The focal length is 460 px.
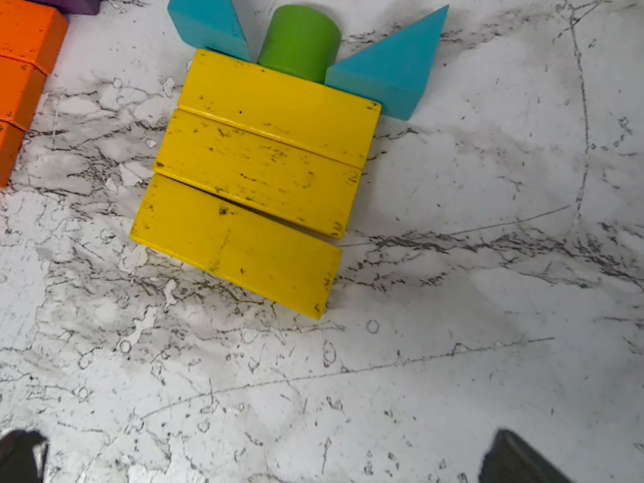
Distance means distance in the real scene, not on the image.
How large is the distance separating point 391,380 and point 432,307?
0.034 meters

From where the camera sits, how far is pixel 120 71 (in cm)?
22.3

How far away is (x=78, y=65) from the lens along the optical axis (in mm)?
222

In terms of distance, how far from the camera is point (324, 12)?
23.0 cm

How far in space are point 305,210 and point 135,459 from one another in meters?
0.127

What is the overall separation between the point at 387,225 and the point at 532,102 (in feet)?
0.288

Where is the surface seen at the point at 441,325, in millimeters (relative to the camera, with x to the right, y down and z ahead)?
(50, 33, 214)

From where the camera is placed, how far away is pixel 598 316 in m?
0.217

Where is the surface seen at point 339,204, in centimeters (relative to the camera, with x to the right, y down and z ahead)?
(0.6, -1.6, 20.3)

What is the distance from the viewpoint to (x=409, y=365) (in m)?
0.212

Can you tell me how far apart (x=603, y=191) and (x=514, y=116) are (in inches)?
1.93

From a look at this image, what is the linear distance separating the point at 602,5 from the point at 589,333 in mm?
145

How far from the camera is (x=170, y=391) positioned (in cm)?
20.6

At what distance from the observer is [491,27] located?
23.2cm

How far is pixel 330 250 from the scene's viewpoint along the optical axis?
0.658 feet

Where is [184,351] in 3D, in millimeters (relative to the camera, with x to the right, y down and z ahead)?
(-64, 46, 208)

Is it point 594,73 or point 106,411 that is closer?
point 106,411

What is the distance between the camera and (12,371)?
0.670 ft

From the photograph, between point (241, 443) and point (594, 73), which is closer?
point (241, 443)

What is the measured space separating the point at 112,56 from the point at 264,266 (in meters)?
0.133
